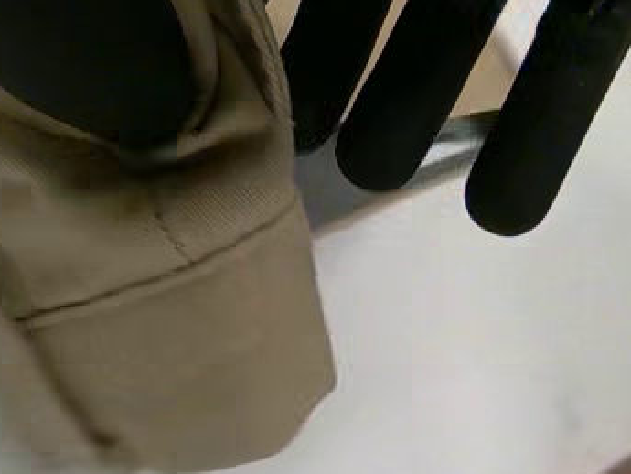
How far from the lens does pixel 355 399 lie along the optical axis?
0.262 m

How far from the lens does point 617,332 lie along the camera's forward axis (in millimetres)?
390

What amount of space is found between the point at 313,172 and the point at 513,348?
127 mm

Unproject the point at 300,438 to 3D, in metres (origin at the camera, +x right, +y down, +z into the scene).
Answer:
(-0.005, 0.067, 0.243)

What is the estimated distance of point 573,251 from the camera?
382 millimetres

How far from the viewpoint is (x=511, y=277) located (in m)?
0.341

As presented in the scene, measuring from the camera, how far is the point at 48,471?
189 millimetres

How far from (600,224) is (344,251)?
0.656 ft

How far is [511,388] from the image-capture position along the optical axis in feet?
1.050

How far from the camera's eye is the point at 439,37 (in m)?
0.130

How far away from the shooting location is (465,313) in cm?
31.4

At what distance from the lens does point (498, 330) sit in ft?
1.067

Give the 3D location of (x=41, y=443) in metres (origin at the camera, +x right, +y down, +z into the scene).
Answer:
(-0.071, 0.054, 0.186)

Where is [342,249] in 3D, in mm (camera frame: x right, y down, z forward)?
(10, 5, 277)
